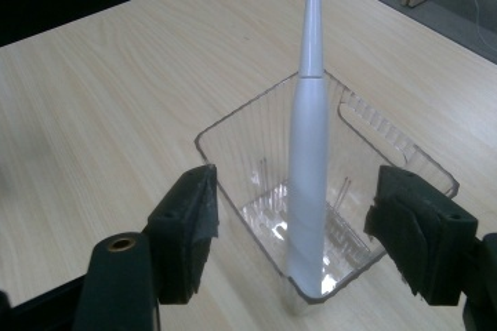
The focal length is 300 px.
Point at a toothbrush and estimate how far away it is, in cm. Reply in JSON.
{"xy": [308, 128], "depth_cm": 17.0}
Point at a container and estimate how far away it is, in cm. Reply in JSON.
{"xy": [242, 144], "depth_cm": 19.7}
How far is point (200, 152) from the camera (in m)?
0.163
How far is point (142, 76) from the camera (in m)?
0.352
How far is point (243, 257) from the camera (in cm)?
23.8
